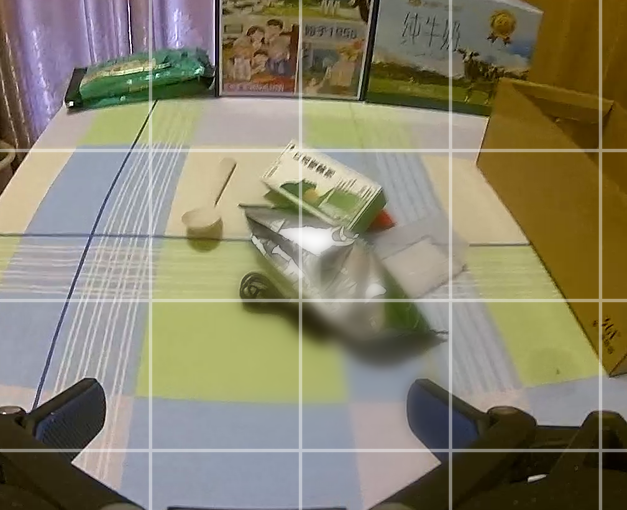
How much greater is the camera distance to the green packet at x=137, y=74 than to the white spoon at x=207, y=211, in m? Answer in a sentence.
My estimate is 0.171 metres.
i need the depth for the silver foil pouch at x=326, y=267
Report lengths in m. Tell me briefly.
0.370 metres.
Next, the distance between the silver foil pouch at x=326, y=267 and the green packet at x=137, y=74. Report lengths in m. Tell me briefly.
Somewhere around 0.437 metres.
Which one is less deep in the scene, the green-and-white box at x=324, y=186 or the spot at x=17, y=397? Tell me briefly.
the spot at x=17, y=397
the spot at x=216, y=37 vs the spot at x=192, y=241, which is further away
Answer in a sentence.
The spot at x=216, y=37, it's more distant.
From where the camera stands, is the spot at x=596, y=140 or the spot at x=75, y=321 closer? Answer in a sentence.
The closer one is the spot at x=75, y=321.
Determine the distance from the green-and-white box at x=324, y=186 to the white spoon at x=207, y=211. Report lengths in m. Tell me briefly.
Just about 0.112 metres.
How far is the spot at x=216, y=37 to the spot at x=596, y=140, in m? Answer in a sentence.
The distance is about 0.569 metres.
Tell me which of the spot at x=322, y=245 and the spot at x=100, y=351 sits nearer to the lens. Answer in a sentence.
The closer one is the spot at x=100, y=351.
